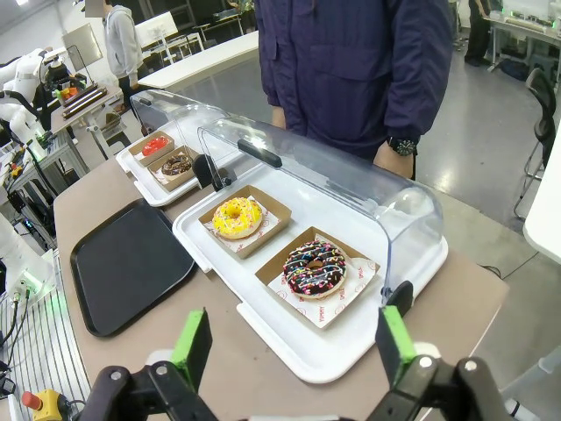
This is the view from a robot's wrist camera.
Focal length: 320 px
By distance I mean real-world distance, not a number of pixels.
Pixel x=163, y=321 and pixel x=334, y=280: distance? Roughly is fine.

Around 29 centimetres.

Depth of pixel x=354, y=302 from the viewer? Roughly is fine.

Around 43 centimetres.

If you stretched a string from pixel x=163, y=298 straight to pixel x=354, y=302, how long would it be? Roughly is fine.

Around 33 centimetres.

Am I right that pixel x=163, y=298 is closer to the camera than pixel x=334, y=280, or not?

No.

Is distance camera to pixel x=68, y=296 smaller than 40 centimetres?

No.

